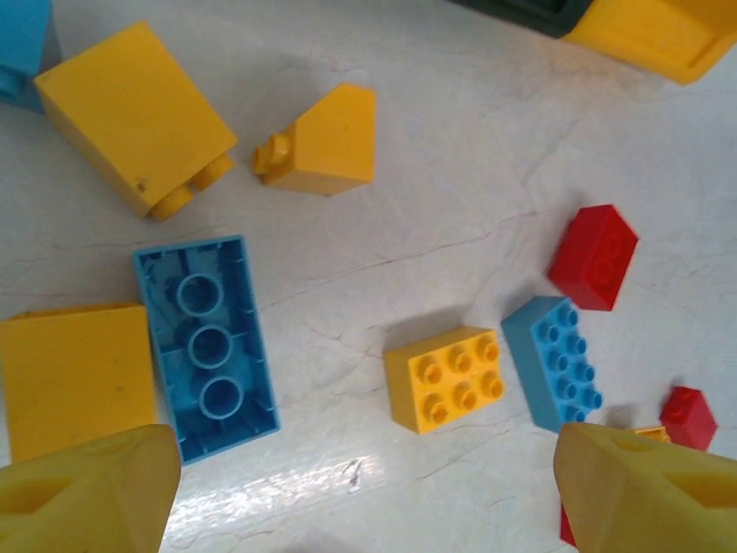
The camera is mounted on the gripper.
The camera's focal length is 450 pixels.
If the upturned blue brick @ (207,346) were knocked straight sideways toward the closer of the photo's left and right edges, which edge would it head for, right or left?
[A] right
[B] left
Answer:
[B] left
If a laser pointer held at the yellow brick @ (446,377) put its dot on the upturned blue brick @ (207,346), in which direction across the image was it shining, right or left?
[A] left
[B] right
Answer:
[A] left
